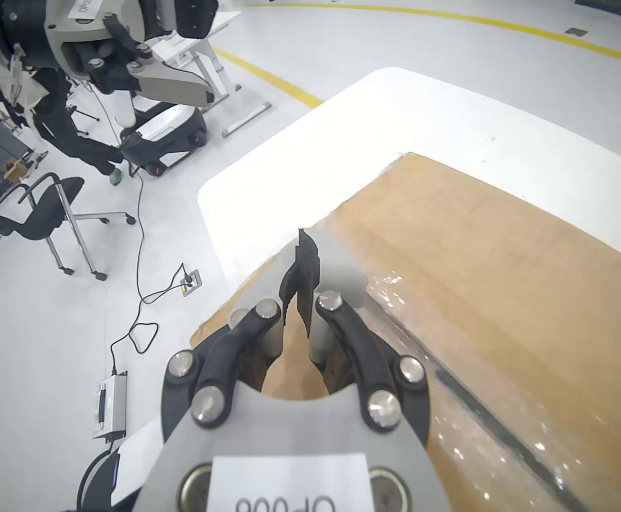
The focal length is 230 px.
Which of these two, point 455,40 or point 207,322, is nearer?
point 207,322

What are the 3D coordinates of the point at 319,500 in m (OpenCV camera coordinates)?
(0.004, 0.048, 0.041)

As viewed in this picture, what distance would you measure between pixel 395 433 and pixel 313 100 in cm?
203.8

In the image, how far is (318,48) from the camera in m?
2.158

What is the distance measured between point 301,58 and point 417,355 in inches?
110.00

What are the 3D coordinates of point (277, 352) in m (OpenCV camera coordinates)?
(-0.008, 0.041, 0.090)

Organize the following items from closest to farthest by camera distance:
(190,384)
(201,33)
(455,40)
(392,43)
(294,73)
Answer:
1. (190,384)
2. (201,33)
3. (455,40)
4. (392,43)
5. (294,73)

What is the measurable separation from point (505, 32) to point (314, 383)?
8.188ft

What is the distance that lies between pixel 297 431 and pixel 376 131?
51.3 cm

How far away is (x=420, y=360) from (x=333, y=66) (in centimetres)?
237.9

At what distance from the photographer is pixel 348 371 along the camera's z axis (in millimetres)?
72

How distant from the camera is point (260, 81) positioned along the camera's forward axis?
2.207 m

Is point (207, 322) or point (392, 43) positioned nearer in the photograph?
point (207, 322)

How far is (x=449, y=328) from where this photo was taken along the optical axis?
0.118 metres

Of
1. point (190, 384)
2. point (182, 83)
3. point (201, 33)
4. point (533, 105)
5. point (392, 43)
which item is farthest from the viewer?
point (392, 43)

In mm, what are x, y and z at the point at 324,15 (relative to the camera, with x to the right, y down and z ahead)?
(311, -2777, 2578)

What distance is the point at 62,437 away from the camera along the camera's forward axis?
102.9 cm

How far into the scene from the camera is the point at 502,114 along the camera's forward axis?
14.56 inches

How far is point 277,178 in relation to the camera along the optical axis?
491mm

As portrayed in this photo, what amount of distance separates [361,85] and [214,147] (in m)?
1.615

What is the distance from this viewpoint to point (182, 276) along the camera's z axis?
127.9 centimetres

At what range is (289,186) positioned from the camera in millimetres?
465

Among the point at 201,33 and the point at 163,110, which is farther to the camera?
the point at 163,110
